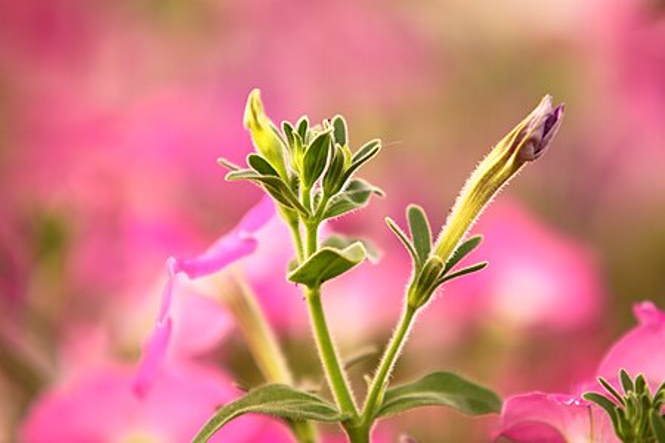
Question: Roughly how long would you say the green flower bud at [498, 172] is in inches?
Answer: 1.5in

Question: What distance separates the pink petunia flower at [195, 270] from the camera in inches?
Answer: 15.3in

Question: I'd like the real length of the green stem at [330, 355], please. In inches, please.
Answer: 1.0in

